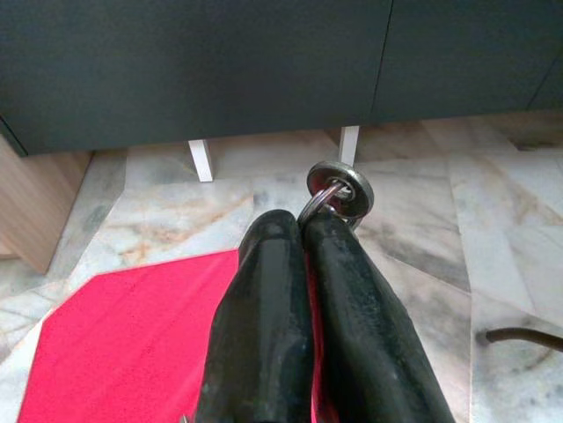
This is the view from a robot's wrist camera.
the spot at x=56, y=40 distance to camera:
61 centimetres.
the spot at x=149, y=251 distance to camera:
87 centimetres.
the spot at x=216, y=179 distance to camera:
102 centimetres.
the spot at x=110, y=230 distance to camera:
91 centimetres.
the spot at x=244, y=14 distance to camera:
61 centimetres.
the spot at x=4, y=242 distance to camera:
73 centimetres.
